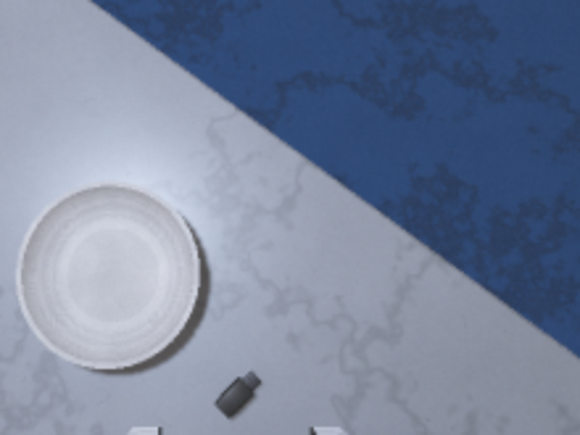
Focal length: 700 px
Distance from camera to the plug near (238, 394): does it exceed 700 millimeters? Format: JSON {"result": false}
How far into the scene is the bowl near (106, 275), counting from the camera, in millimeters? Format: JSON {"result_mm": 390}
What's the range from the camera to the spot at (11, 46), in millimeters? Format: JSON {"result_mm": 409}
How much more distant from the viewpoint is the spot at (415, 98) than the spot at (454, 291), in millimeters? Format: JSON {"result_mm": 929}
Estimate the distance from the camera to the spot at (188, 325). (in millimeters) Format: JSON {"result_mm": 394}
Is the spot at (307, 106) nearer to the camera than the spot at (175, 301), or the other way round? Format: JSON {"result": "spot at (175, 301)"}
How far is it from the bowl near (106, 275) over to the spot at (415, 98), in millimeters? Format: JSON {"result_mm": 1033}
